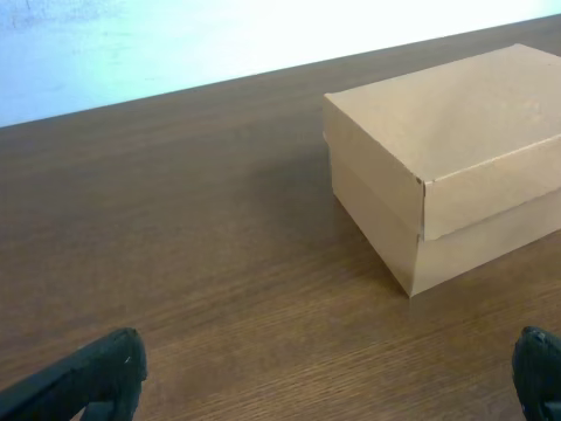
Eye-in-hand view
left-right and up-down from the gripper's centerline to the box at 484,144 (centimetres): right 9, then up 1
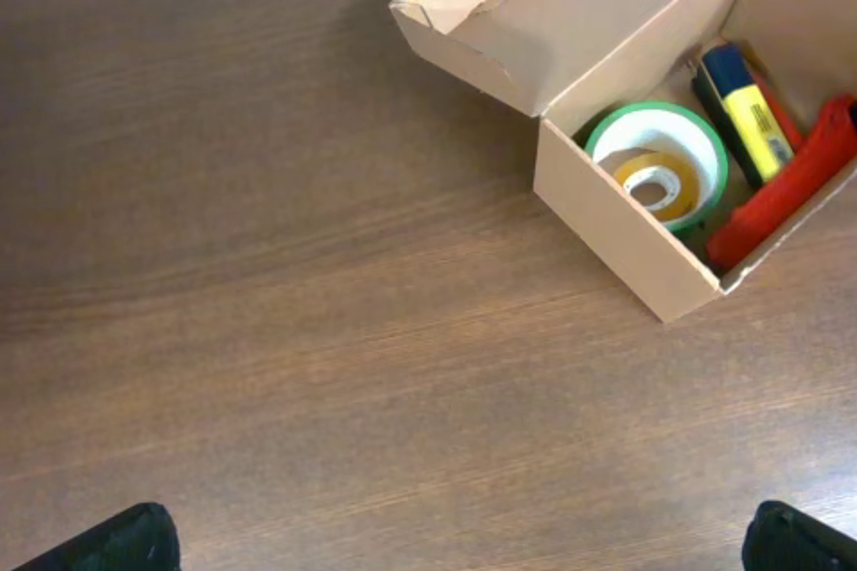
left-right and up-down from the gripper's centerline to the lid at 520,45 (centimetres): right 3, then up 7
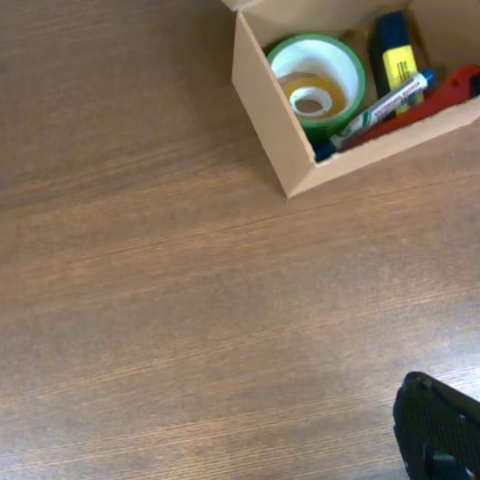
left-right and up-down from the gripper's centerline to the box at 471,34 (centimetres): right 24, then up 7
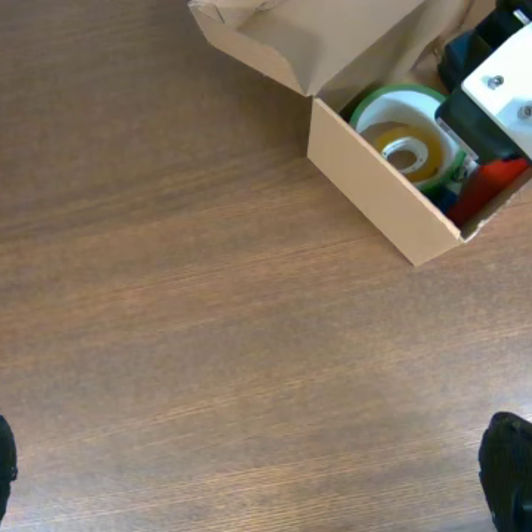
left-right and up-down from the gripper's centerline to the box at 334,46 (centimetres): right 6, then up 6
